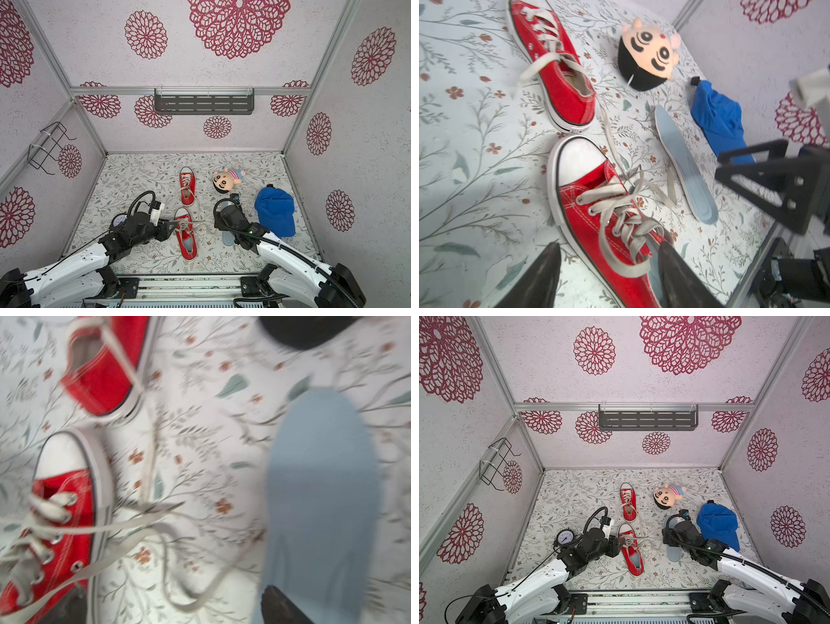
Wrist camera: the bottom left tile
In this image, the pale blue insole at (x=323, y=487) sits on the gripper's right.
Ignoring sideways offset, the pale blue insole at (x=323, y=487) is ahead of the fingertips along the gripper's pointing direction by 93 mm.
